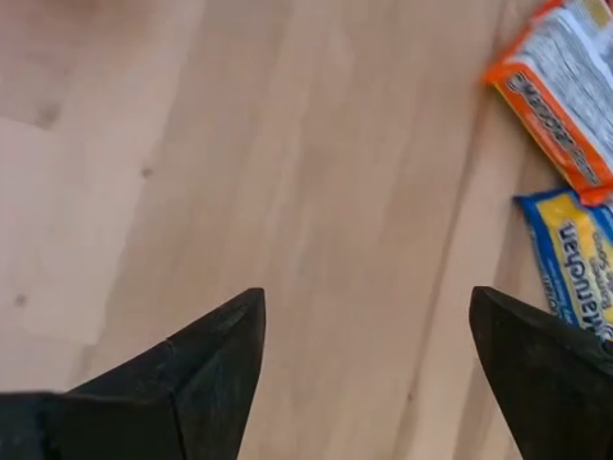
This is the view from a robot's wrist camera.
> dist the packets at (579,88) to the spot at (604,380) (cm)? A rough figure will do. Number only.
27
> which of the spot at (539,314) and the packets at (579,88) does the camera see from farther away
packets at (579,88)
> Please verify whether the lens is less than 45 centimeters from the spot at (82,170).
Yes.
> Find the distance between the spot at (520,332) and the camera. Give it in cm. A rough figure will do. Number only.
8
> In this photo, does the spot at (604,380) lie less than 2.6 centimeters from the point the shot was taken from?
No.
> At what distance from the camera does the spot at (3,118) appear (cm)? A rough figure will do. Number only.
20
